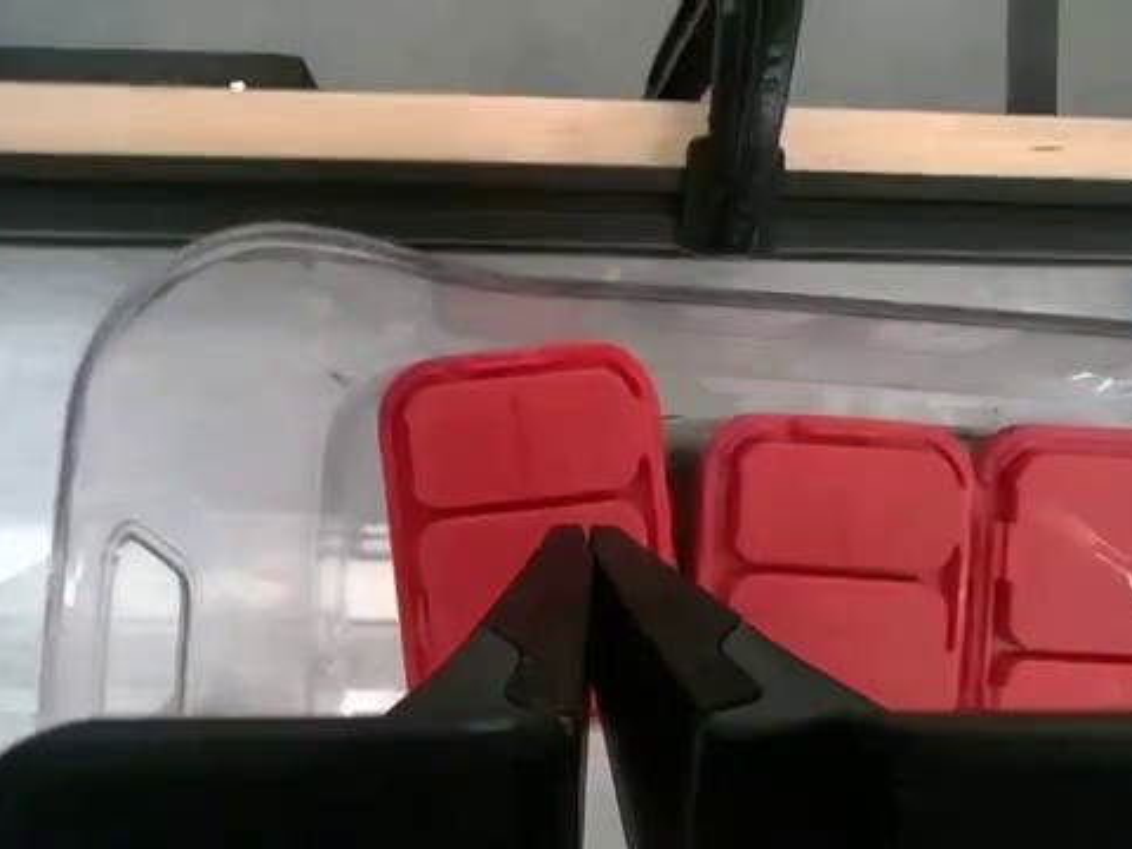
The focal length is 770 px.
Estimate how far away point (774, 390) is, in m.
0.215
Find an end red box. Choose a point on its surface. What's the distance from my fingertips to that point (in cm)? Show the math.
Where the fingertips would meet: pixel (594, 557), depth: about 10.9 cm
End red box: pixel (520, 461), depth: about 13.1 cm
Forward = object depth - fingertip depth = 13.1 - 10.9 = 2.2 cm
Right of the fingertips: about -1.1 cm
Down from the fingertips: about -1.3 cm
Straight-line distance = sqrt(forward^2 + right^2 + down^2) = sqrt(2.2^2 + (-1.1)^2 + (-1.3)^2) = 2.8 cm
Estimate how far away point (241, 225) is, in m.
0.208
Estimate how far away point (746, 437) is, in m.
0.133
